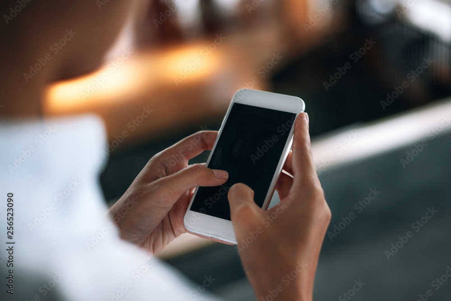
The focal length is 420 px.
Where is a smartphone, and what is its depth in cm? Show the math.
Pixel: (245, 158)
Edge pixels: (203, 235), (279, 94)
Size in the image = √((279 − 203)² + (235 − 94)²) = 160 px
True size ≈ 13.4 cm
Distance from the camera = focal length × true size ÷ size in the image = 420 × 13.4 ÷ 160 = 35.2 cm
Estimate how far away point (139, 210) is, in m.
0.352
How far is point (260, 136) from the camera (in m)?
0.352
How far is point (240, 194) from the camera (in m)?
0.307
